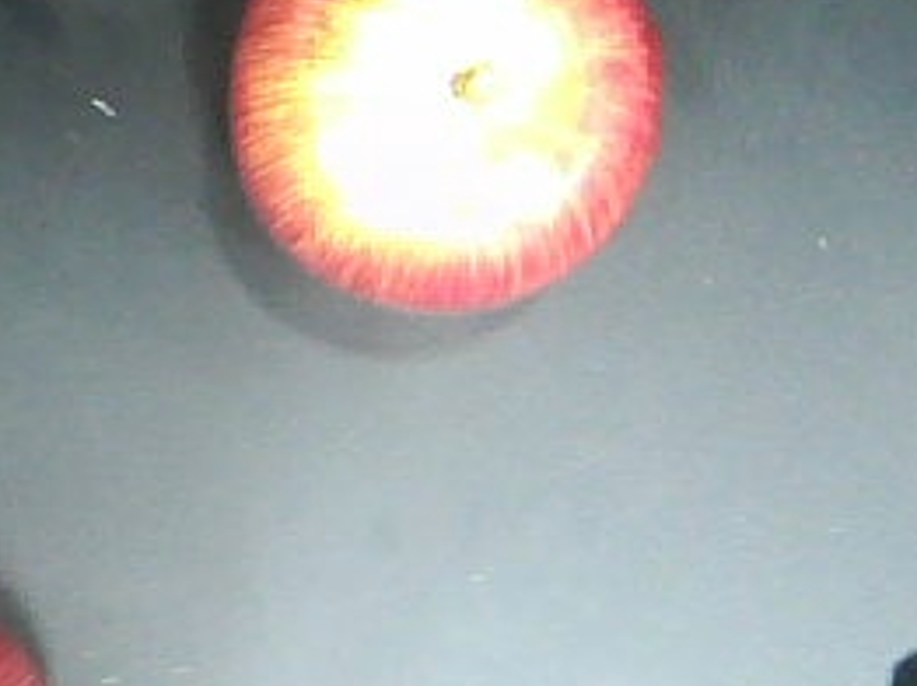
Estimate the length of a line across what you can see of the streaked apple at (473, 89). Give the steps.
True size ≈ 7.5 cm
Edges: (232, 89), (659, 89)
Apparent size = 659 − 232 = 427 px
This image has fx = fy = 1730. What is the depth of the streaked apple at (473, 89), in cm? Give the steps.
Depth = focal length × true size / apparent size = 1730 × 7.5 / 427 = 30.4 cm
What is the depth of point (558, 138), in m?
0.296
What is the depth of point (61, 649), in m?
0.347
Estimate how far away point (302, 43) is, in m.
0.298
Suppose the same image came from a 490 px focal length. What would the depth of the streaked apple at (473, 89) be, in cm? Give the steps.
Depth = focal length × true size / apparent size = 490 × 7.5 / 427 = 8.6 cm
